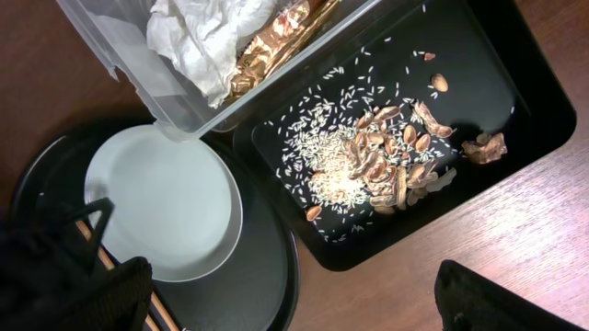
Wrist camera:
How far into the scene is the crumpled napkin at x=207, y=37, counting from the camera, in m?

Roughly 0.266 m.

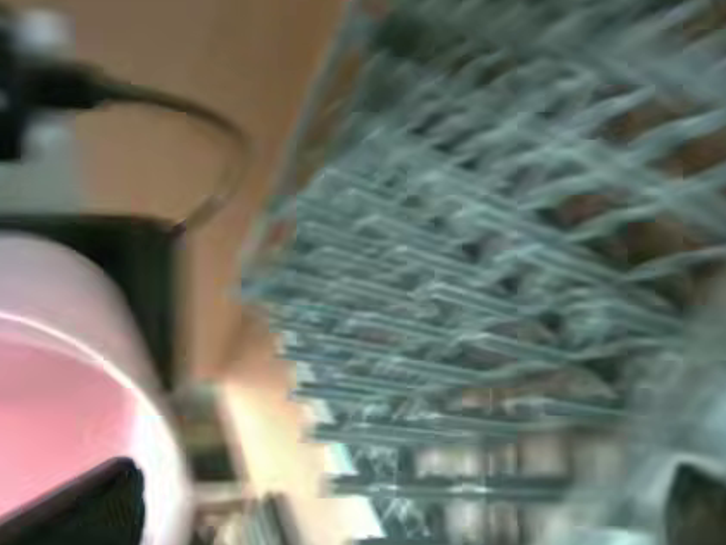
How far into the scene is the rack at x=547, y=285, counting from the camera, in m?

Roughly 0.355 m.

